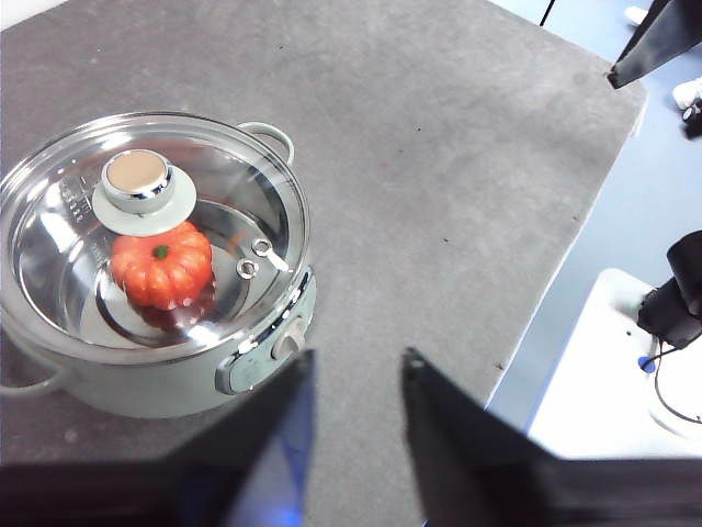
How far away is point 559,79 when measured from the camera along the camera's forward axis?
30.90 inches

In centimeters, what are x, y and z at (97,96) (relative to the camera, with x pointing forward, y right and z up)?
(64.6, -33.7, 21.7)

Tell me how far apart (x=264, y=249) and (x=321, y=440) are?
183 millimetres

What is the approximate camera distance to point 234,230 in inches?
19.84

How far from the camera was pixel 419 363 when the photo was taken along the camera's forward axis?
12.3 centimetres

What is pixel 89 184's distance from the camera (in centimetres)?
42.8

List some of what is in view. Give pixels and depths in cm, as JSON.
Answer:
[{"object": "pot", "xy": [154, 362], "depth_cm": 33.6}, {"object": "orange pumpkin", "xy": [161, 266], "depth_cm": 41.3}]

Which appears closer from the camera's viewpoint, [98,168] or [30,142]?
[98,168]

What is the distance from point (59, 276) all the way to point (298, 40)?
0.524 m

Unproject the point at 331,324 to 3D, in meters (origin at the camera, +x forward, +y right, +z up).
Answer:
(0.519, -0.028, -0.063)

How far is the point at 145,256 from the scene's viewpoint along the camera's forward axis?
1.359 ft

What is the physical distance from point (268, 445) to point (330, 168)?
22.38 inches

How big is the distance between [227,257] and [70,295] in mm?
138

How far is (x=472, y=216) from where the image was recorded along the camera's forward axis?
618 mm

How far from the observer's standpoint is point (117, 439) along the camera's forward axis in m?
0.439

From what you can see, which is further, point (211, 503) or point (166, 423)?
point (166, 423)

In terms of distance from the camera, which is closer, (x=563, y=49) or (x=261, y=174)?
(x=261, y=174)

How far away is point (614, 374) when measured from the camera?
51.5 centimetres
